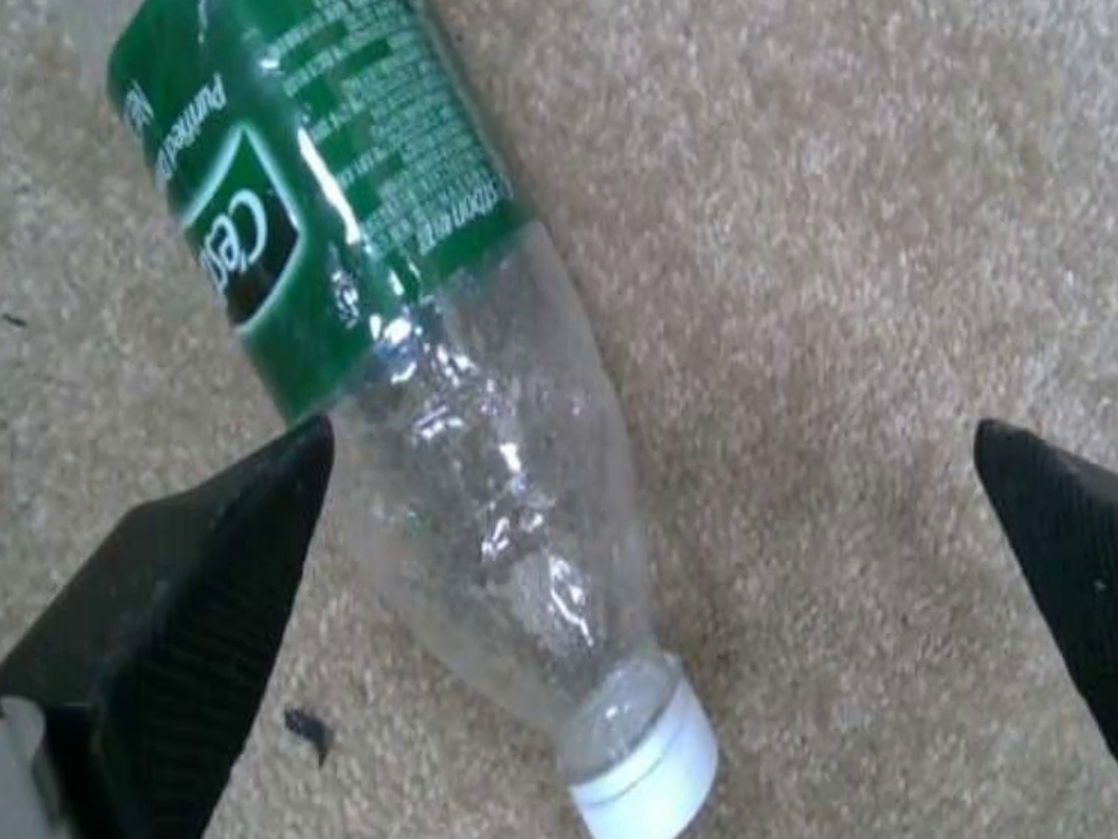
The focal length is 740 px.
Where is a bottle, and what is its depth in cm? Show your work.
Position in the image: (440, 381)
Opposite edges: (280, 410), (564, 269)
Size in the image = √((564 - 280)² + (410 - 269)²) = 317 px
Real size ≈ 6.1 cm
Distance from the camera = focal length · real size / size in the image = 740 · 6.1 / 317 = 14.2 cm
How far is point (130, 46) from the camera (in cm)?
13.8
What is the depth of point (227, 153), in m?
0.135
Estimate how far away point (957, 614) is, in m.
0.185
